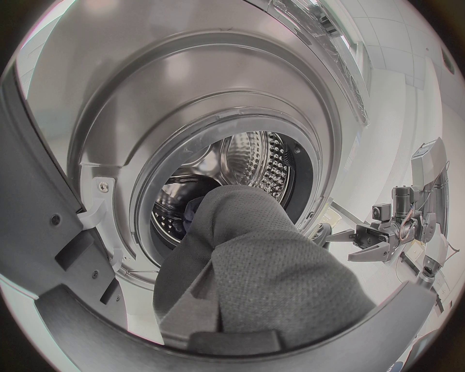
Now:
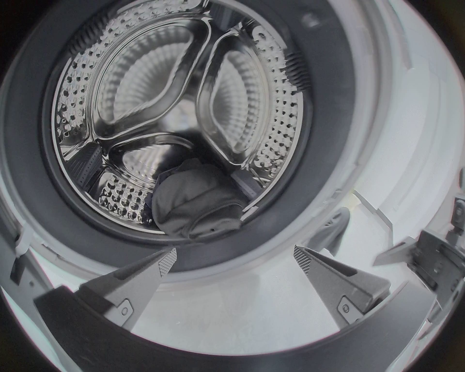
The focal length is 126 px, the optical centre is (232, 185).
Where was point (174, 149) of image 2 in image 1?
[196, 185]
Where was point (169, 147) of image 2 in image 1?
[194, 184]
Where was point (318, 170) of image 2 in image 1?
[299, 203]
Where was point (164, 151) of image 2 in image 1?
[190, 187]
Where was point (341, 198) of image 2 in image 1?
[316, 216]
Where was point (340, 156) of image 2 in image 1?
[309, 197]
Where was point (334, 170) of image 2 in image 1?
[307, 204]
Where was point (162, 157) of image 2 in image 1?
[188, 191]
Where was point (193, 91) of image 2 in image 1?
[216, 146]
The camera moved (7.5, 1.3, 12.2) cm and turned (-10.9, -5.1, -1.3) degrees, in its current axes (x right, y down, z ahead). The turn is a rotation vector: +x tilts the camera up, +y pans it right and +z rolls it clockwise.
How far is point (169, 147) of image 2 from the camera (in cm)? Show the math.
Match in image 1: (194, 184)
Lens distortion: too large to triangulate
Estimated depth ≈ 30.3 cm
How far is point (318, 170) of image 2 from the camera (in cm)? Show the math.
Match in image 1: (299, 203)
Lens distortion: too large to triangulate
Estimated depth ≈ 12.1 cm
